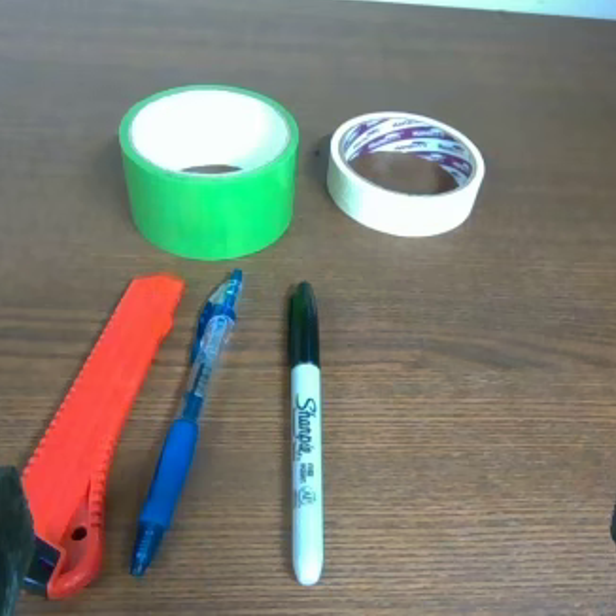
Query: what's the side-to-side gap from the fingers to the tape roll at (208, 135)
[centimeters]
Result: left 7.1 centimeters
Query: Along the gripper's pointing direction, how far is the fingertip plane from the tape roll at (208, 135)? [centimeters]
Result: 28.7 centimeters
